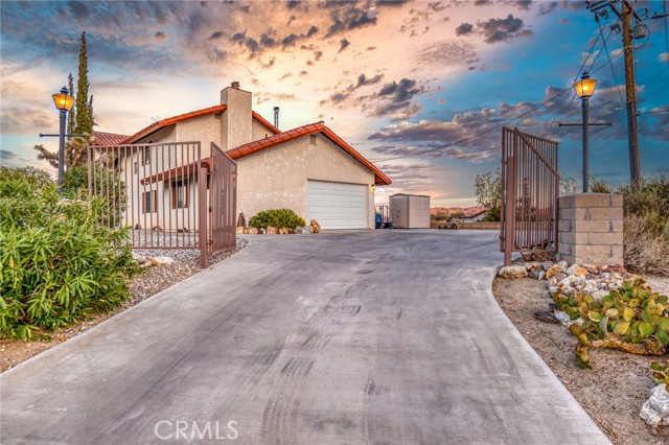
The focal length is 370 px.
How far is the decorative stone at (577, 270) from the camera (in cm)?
525.4
